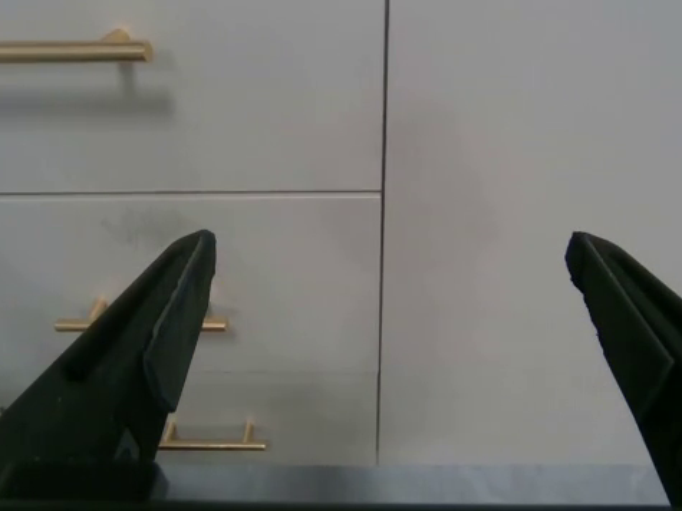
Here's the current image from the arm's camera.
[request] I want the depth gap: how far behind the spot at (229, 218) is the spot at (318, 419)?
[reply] 21.0 cm.
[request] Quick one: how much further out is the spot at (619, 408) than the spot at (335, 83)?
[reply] 25.8 cm.
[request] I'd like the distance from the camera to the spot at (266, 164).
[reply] 31.3 cm.
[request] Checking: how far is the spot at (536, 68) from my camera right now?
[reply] 26.1 cm.
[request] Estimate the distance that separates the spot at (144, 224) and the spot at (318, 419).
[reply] 31.8 cm.
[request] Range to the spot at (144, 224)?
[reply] 35.2 cm.
